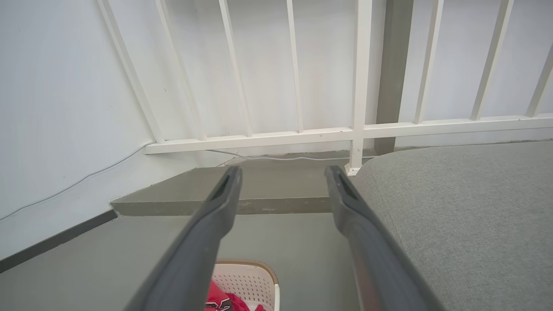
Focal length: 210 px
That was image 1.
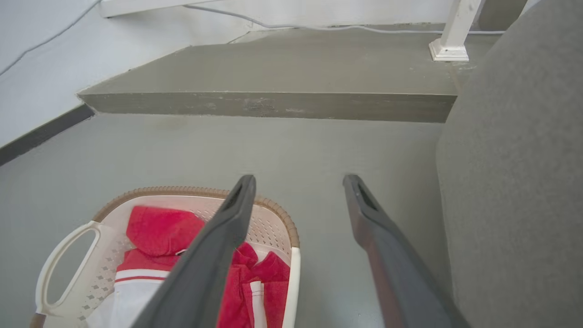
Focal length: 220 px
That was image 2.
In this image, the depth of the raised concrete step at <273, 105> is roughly 532 millimetres.
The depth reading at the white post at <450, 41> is 465 millimetres.
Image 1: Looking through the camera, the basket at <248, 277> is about 474 millimetres away.
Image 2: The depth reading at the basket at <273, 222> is 276 millimetres.
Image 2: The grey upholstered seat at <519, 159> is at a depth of 154 millimetres.
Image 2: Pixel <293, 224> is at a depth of 244 millimetres.
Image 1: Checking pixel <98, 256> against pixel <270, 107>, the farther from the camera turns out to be pixel <270, 107>.
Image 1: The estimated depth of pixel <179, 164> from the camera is 993 millimetres.
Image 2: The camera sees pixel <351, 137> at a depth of 488 millimetres.
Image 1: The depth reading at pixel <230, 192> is 90 millimetres.
